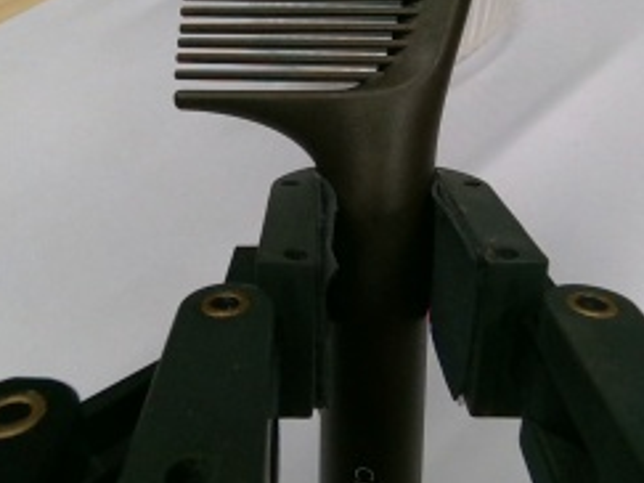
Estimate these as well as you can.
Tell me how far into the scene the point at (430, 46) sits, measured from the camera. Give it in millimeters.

~95mm

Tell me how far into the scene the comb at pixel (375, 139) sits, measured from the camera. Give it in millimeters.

~95mm

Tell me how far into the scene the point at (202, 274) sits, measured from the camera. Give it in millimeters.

~200mm

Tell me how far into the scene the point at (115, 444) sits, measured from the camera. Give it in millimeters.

~69mm

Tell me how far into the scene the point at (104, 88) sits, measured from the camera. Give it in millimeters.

~250mm

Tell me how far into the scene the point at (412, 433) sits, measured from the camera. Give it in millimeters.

~104mm

